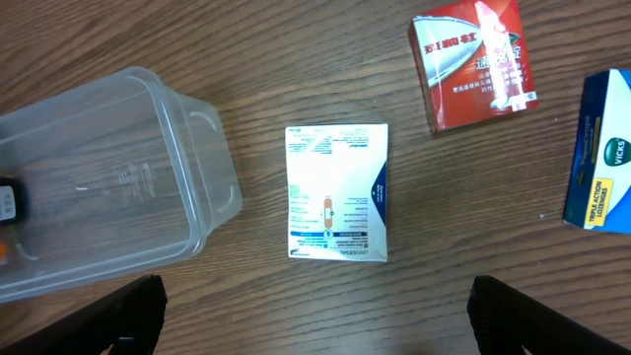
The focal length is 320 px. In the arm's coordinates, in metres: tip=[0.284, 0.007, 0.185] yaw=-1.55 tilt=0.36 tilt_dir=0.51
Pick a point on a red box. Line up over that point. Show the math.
Red box: pixel (475, 61)
Spot straight below the gripper: (349, 198)
Error right in the image ≈ 0.088 m
Error up in the image ≈ 0.102 m
Image right, in the arm's axes = (cos(yaw), sin(yaw)) = (cos(-1.55), sin(-1.55)) = (0.021, -1.000)
Image up, in the arm's axes = (-sin(yaw), cos(yaw)) = (1.000, 0.021)
Move = error right * image right + error up * image up = 0.088 * (0.021, -1.000) + 0.102 * (1.000, 0.021) = (0.104, -0.086) m
Target = tip + move = (0.284, 0.007) + (0.104, -0.086) = (0.388, -0.079) m
Length of the move = sqrt(0.104^2 + (-0.086)^2) = 0.135 m
Lined up before moving (within 0.02 m)? 0.135 >= 0.02, so no
